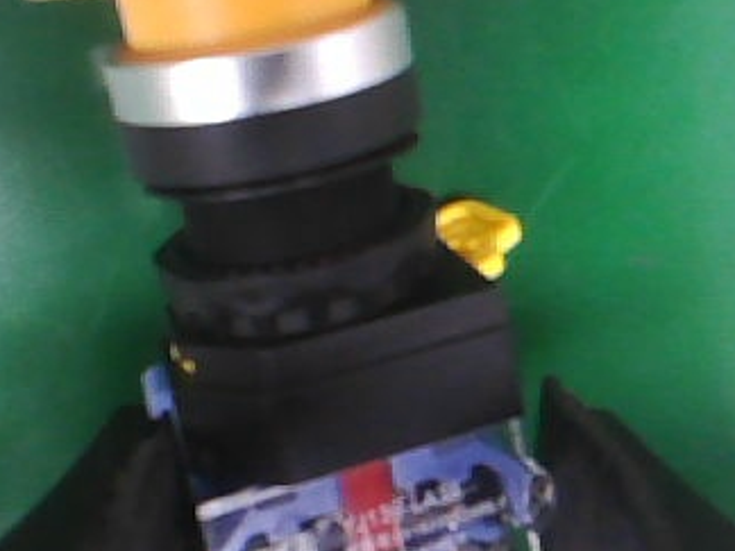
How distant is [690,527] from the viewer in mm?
92

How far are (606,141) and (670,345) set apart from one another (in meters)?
0.028

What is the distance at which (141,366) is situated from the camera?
0.124 meters

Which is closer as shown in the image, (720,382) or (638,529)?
(638,529)

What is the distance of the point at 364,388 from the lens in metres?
0.101

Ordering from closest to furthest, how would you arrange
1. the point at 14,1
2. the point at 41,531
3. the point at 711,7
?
the point at 41,531, the point at 14,1, the point at 711,7

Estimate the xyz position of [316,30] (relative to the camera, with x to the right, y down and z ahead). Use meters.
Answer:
(-0.004, -0.021, 0.093)

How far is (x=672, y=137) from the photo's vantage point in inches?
5.33

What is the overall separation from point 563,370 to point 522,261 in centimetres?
1.5

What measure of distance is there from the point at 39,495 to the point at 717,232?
0.087 meters

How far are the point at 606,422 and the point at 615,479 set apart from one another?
0.013 m

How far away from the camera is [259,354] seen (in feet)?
0.320

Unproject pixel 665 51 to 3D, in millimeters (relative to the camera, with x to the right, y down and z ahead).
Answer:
(35, -27, 132)

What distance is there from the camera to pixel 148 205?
0.119 m

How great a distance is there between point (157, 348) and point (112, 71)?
0.123ft

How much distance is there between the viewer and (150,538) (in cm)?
8.8

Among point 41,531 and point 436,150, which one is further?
point 436,150

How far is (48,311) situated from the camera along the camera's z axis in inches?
4.71

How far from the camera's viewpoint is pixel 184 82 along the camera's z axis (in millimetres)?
93

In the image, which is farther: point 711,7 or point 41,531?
point 711,7

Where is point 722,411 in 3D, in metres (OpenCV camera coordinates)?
(0.046, 0.018, 0.147)

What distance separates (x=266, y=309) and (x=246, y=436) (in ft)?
0.038

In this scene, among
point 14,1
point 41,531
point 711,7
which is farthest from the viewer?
point 711,7
